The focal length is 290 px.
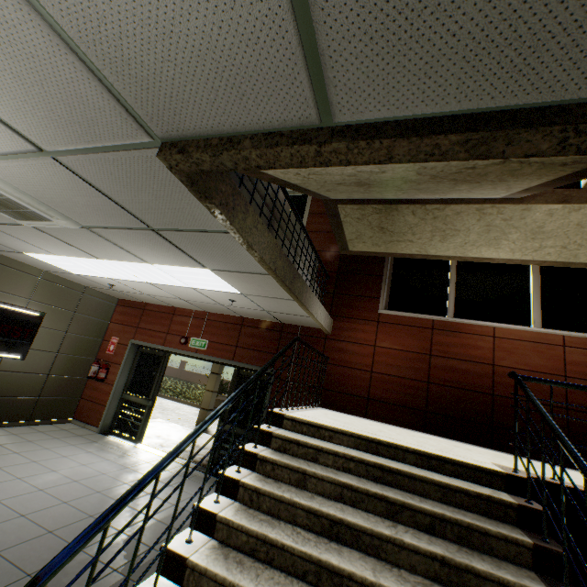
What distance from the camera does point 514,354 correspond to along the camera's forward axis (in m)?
5.07

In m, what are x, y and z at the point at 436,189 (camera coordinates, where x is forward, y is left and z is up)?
(3.23, -1.57, 1.15)

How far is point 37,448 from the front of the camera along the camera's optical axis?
542 cm

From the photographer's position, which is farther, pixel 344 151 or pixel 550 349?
pixel 550 349

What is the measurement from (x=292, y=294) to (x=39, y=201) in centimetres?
281

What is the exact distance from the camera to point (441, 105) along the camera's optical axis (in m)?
1.15

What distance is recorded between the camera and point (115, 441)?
6.68 m

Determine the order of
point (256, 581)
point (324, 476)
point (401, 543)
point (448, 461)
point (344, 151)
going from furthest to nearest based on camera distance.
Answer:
point (448, 461)
point (324, 476)
point (401, 543)
point (256, 581)
point (344, 151)

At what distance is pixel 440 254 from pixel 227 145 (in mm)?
5327

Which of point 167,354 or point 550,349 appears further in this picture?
point 167,354

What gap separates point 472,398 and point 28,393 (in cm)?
900

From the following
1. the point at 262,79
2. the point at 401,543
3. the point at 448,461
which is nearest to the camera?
the point at 262,79

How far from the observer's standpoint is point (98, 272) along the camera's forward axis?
551 centimetres

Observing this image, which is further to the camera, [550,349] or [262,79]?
[550,349]

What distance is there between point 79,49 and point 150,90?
294mm

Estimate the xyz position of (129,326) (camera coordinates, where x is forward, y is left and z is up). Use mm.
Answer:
(7816, 4360, -892)

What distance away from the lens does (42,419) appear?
22.1ft

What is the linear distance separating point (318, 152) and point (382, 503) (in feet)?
9.10

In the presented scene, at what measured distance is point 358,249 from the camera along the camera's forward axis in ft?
20.6

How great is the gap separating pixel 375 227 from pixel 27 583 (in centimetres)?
543

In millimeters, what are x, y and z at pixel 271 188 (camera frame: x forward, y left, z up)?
(3682, 282, 1317)

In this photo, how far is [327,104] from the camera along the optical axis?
1.26 m

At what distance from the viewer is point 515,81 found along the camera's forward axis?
102 centimetres
